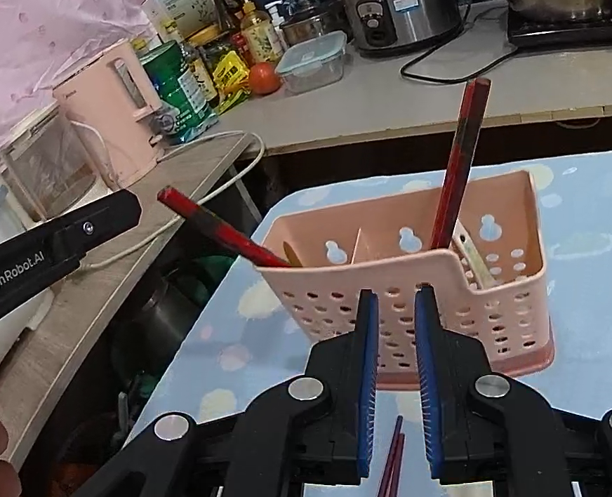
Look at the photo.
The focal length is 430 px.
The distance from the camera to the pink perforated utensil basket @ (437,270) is 0.238 metres.
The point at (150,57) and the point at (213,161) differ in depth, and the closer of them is the point at (213,161).
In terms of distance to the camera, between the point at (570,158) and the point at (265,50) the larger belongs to the point at (265,50).
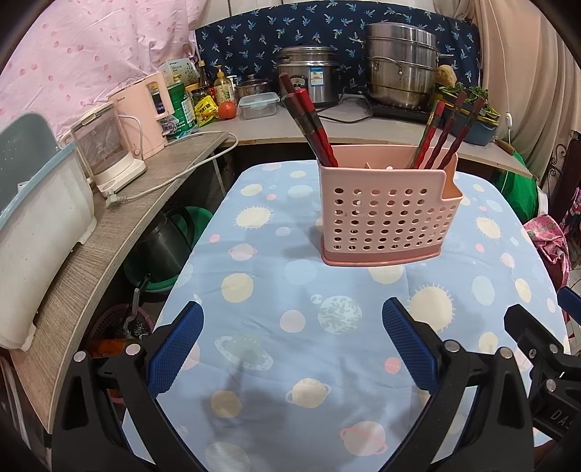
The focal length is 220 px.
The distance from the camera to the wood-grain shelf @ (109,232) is 0.306 metres.
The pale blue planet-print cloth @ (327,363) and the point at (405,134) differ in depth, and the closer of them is the pale blue planet-print cloth @ (327,363).
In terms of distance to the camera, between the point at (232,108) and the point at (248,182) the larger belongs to the point at (232,108).
